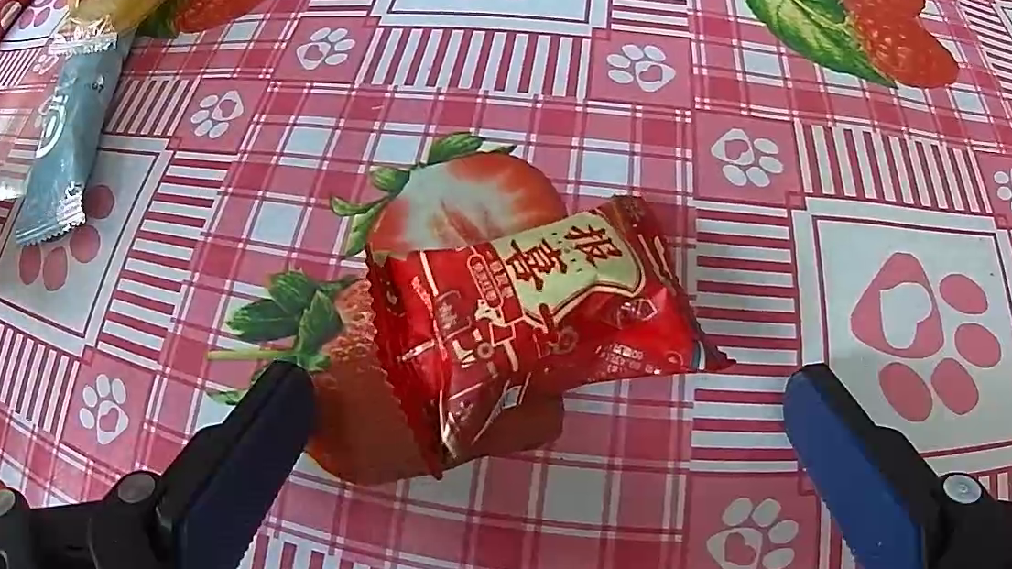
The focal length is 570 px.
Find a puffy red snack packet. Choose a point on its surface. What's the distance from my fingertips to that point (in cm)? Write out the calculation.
Where the fingertips would meet: pixel (551, 362), depth ≈ 12.9 cm
Puffy red snack packet: pixel (575, 300), depth ≈ 9.6 cm
Forward = object depth − fingertip depth = 9.6 − 12.9 = -3.3 cm
Right of the fingertips ≈ 0.4 cm
Down from the fingertips ≈ -2.0 cm
Straight-line distance = √(forward² + right² + down²) = √((-3.3)² + 0.4² + (-2.0)²) = 3.9 cm
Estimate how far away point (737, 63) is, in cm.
15.9
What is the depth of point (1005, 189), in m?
0.14
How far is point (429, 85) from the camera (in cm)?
15.4
